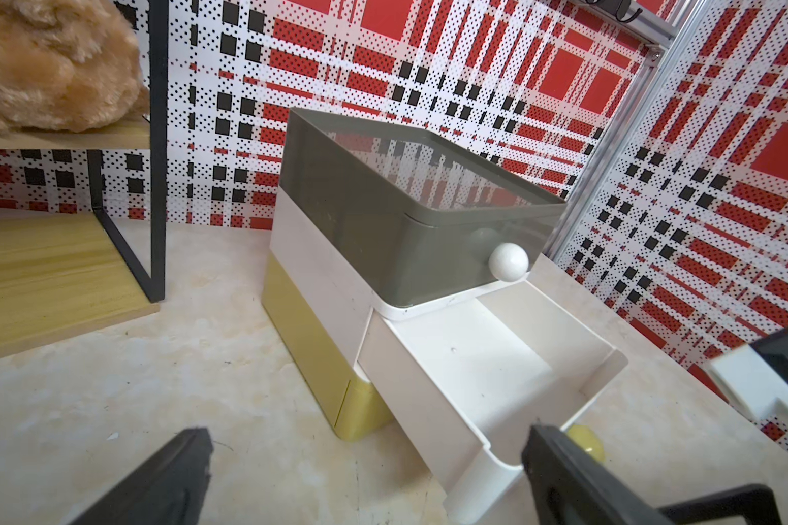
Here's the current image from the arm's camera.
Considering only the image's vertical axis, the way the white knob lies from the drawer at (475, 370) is up.
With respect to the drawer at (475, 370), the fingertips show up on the left side of the frame.
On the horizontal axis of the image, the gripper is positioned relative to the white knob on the left.
